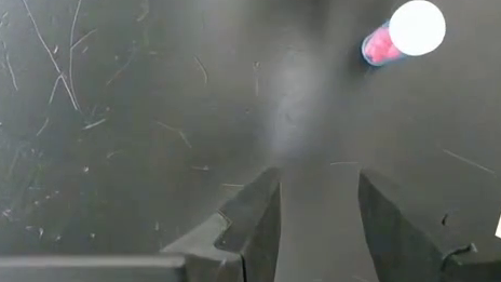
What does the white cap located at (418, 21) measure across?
1.1 inches
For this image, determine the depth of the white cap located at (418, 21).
6.8 inches
